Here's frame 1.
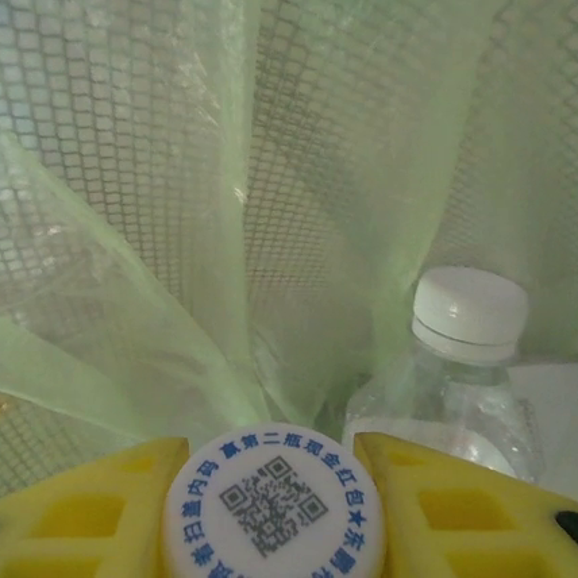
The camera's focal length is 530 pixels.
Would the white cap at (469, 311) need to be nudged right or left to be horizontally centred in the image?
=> left
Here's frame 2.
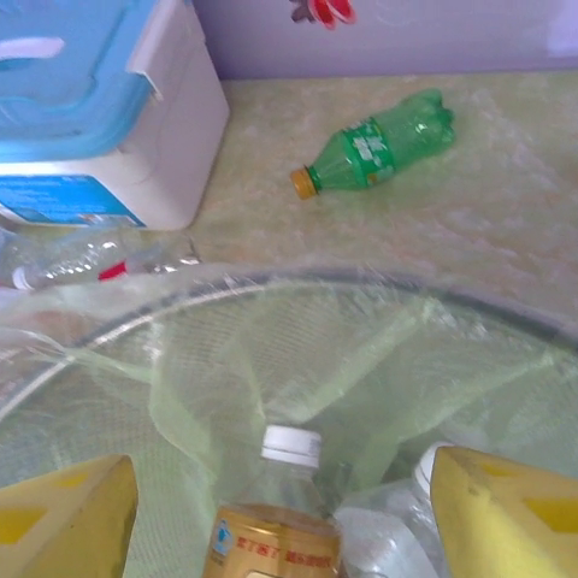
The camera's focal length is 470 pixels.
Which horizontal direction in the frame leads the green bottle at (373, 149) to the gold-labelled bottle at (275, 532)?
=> left
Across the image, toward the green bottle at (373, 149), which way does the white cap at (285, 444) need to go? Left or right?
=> right
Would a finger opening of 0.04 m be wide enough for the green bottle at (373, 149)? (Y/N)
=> N
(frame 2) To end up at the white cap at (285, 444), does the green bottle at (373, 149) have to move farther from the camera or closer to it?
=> closer
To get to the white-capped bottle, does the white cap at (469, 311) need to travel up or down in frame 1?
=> down
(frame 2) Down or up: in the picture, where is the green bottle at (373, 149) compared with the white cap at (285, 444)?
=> up
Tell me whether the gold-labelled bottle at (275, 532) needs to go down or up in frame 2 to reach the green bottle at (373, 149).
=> up
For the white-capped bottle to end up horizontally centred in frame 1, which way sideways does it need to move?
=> left
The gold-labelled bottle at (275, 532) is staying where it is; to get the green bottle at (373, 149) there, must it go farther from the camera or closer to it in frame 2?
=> closer
